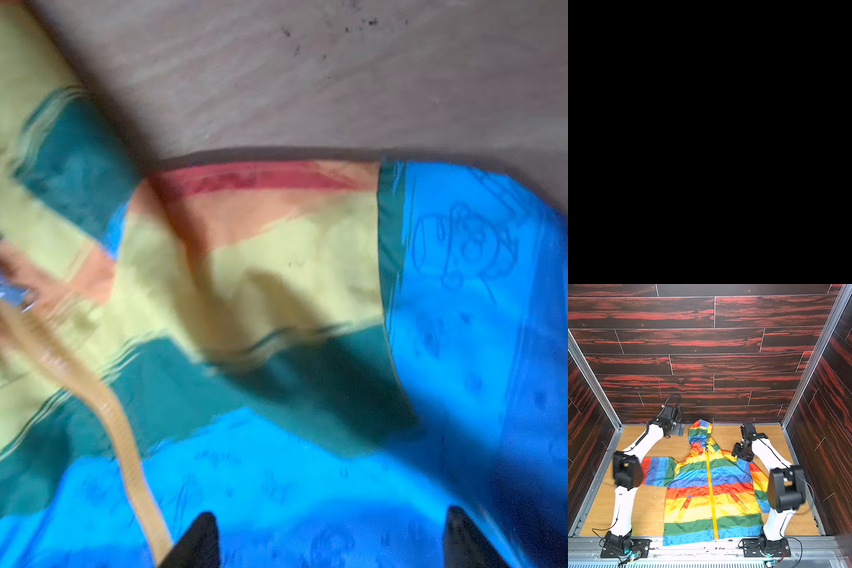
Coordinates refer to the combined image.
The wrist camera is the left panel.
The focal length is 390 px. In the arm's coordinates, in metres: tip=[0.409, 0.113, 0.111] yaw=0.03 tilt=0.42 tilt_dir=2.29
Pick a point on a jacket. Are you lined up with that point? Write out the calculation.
Jacket: pixel (268, 384)
Going straight down, the gripper lands at: (370, 401)
Offset right in the picture ≈ -0.045 m
Offset up in the picture ≈ 0.006 m
Picture right, in the arm's axes = (cos(yaw), sin(yaw)) = (cos(0.03), sin(0.03)) = (1.000, 0.030)
Picture up, in the arm's axes = (-sin(yaw), cos(yaw)) = (-0.030, 1.000)
Move = offset right × picture right + offset up × picture up = -0.045 × (1.000, 0.030) + 0.006 × (-0.030, 1.000) = (-0.045, 0.005) m
New position = tip + move = (0.409, 0.113) + (-0.045, 0.005) = (0.364, 0.118) m
Distance to move = √((-0.045)² + 0.005²) = 0.045 m
Lined up (within 0.02 m)? 0.045 ≥ 0.02, so no
